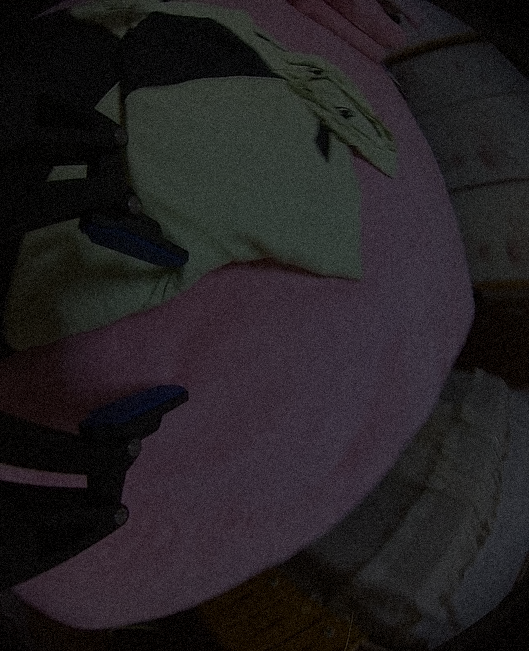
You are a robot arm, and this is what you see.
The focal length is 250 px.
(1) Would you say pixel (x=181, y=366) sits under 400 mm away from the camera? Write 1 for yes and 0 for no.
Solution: 1
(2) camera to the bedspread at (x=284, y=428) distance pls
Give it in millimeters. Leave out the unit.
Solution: 195
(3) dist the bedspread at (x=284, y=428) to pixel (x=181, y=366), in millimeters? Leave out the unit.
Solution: 103
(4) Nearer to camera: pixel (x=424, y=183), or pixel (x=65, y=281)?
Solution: pixel (x=65, y=281)
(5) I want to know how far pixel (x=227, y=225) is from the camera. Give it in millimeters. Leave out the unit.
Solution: 153
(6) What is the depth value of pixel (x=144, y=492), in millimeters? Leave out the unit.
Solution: 133
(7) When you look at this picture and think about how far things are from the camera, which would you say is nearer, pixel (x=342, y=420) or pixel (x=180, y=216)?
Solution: pixel (x=180, y=216)
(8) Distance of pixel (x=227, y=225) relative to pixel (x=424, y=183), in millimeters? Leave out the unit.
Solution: 709
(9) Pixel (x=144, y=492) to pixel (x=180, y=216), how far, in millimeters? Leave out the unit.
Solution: 187
